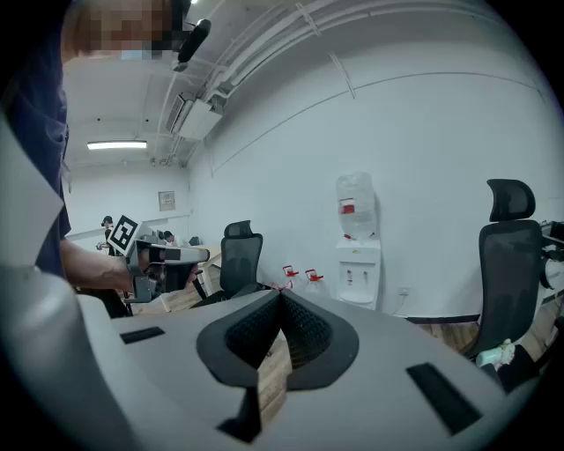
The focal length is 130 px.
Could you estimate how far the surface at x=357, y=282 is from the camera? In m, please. 0.826 m
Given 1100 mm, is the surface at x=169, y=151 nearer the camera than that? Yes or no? no
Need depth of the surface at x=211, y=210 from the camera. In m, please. 2.549 m
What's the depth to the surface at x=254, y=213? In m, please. 1.758 m
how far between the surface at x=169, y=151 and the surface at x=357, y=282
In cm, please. 421.8 cm
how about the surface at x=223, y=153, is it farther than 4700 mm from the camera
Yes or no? no
